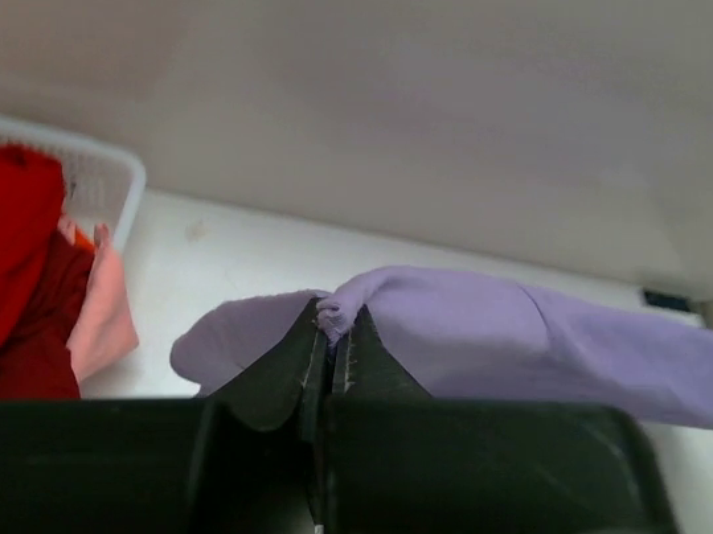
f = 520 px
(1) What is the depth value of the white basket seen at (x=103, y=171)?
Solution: roughly 577 millimeters
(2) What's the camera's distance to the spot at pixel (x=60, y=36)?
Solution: roughly 478 millimeters
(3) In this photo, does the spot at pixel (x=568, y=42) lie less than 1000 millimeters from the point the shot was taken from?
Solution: yes
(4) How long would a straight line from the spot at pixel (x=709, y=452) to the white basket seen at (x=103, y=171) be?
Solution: roughly 889 millimeters
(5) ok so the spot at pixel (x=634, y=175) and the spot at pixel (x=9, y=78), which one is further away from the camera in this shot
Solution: the spot at pixel (x=634, y=175)
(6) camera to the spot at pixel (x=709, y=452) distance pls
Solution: roughly 741 millimeters
